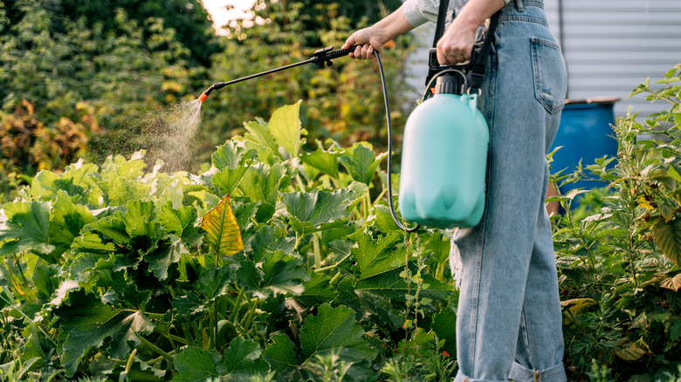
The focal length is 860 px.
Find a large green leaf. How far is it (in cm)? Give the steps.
Position in the image: (97, 329)
Edge pixels: (63, 331), (153, 326)
Span in pixels = √((153 - 63)² + (331 - 326)²) = 90 px
Real span ≈ 20.5 cm
Depth = focal length × real span / span in pixels = 860 × 20.5 / 90 = 195.9 cm
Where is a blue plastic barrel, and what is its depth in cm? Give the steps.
Position in the image: (584, 137)
Edge pixels: (564, 193), (598, 98)
Span in pixels = √((598 - 564)² + (193 - 98)²) = 101 px
Real span ≈ 43.3 cm
Depth = focal length × real span / span in pixels = 860 × 43.3 / 101 = 368.7 cm
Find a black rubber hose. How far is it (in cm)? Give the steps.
Position in the image: (389, 148)
Edge pixels: (377, 52), (400, 228)
Span in pixels = √((400 - 377)² + (228 - 52)²) = 177 px
Real span ≈ 41.0 cm
Depth = focal length × real span / span in pixels = 860 × 41.0 / 177 = 199.2 cm
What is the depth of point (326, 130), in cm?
485.3
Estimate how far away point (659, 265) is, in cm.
199.4
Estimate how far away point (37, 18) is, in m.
4.649
